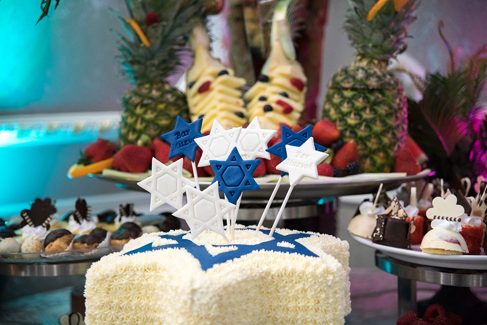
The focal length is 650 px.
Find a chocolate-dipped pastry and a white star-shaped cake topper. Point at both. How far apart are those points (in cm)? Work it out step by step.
Chocolate-dipped pastry: pixel (392, 232), depth ~ 78.0 cm
White star-shaped cake topper: pixel (204, 210), depth ~ 63.4 cm
Difference in the image plane ~ 21.8 cm
Depth difference = 78.0 - 63.4 = 14.6 cm
Straight-line distance = sqrt(difference in the image plane**2 + depth difference**2) = sqrt(21.8**2 + 14.6**2) = 26.2 cm
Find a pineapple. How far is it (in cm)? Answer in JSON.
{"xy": [212, 87], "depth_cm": 108.7}
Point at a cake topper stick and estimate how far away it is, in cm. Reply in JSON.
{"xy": [283, 155], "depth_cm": 71.5}
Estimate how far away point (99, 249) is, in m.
0.800
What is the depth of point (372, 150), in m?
1.009
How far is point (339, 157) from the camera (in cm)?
96.2
